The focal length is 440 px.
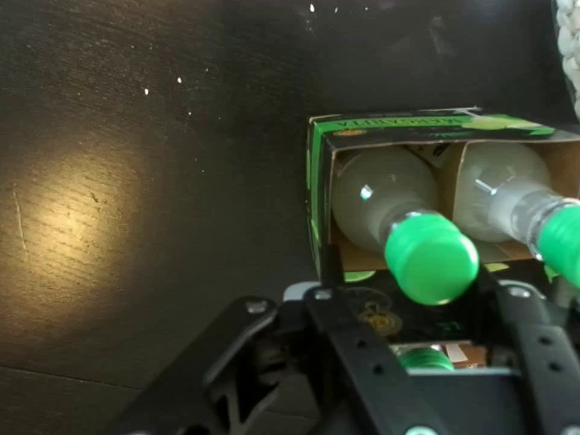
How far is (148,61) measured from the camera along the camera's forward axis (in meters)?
0.266

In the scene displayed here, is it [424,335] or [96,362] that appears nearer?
[424,335]

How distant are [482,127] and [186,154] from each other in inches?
6.94

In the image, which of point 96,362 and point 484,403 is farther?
point 96,362

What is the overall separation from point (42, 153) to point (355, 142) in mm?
204

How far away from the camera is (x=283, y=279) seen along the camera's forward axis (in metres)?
0.324

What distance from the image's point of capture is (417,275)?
5.42 inches

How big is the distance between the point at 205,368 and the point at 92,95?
226 millimetres

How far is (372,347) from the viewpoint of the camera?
0.309 ft

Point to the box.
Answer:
[411, 124]

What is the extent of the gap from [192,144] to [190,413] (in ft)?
0.724

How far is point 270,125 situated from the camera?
28.3cm

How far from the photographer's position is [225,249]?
31.2 cm

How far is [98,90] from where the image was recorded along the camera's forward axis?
10.62 inches

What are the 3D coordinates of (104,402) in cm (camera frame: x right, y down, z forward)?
(-14.3, 14.4, 35.4)

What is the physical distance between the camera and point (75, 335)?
330 mm

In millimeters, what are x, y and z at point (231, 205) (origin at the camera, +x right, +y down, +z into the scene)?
(-39, -8, 300)

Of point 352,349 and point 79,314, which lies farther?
point 79,314
